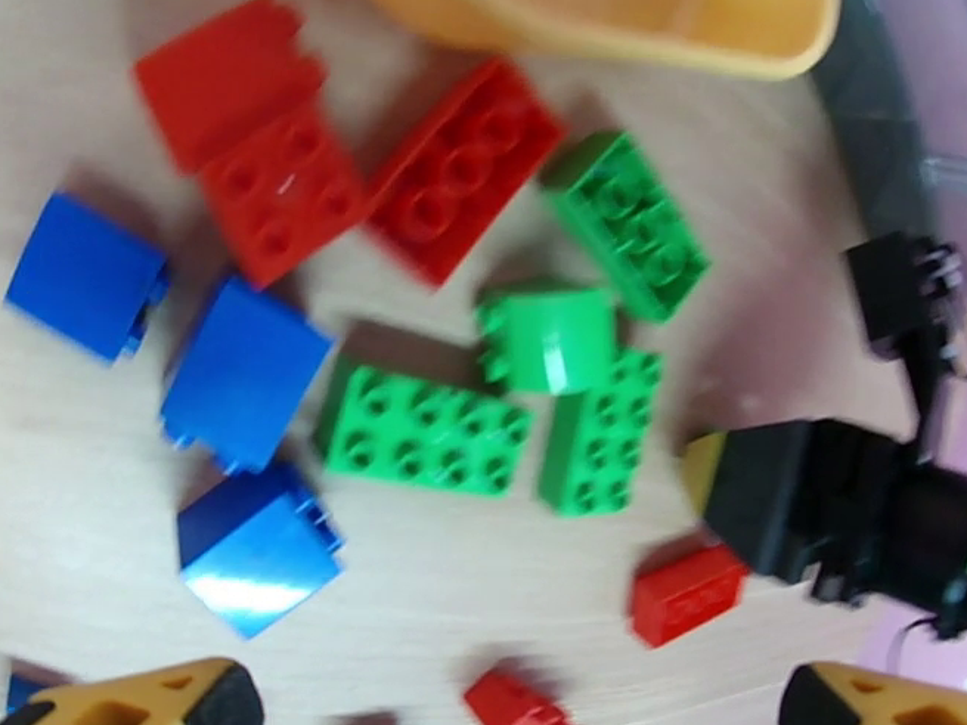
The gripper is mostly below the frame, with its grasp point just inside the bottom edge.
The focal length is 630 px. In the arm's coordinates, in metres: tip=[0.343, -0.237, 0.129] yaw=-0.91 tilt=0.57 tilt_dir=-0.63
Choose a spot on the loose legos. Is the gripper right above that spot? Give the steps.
Loose legos: pixel (422, 427)
Where the gripper would land: (334, 473)
Error right in the image ~ 0.026 m
Error up in the image ~ 0.011 m
Image right, in the arm's axes = (cos(yaw), sin(yaw)) = (cos(-0.91), sin(-0.91)) = (0.614, -0.790)
Image up, in the arm's axes = (-sin(yaw), cos(yaw)) = (0.790, 0.614)
Move = error right * image right + error up * image up = 0.026 * (0.614, -0.790) + 0.011 * (0.790, 0.614) = (0.025, -0.014) m
New position = tip + move = (0.343, -0.237) + (0.025, -0.014) = (0.368, -0.251) m
Distance to move = sqrt(0.025**2 + (-0.014)**2) = 0.029 m
Lined up (within 0.02 m)? 0.029 >= 0.02, so no
